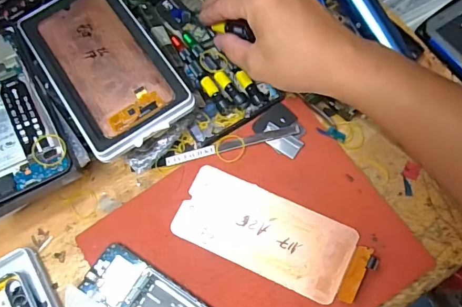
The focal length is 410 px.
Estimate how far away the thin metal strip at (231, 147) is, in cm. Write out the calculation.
Edge pixels: (164, 160), (302, 127)
Physical span ≈ 13.6 cm
Apparent span = √((302 − 164)² + (160 − 127)²) = 142 px
Depth = focal length × physical span ÷ apparent span = 410 × 13.6 ÷ 142 = 39.3 cm
